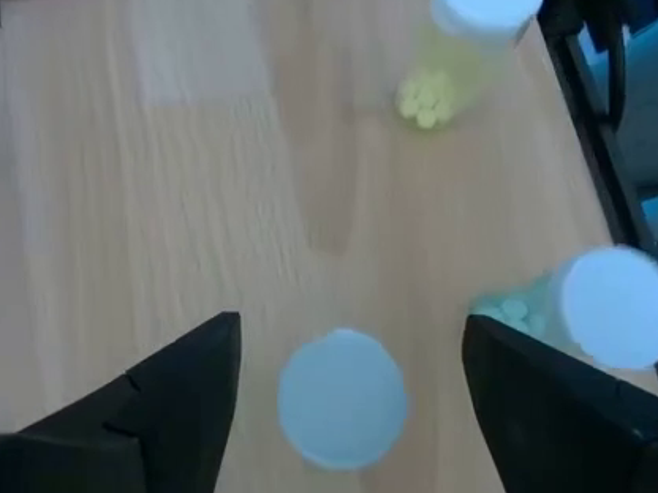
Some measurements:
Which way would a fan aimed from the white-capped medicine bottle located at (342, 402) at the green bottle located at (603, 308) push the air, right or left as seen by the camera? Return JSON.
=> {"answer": "right"}
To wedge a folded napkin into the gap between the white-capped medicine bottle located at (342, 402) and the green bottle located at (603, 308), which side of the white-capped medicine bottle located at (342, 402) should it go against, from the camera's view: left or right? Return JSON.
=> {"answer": "right"}
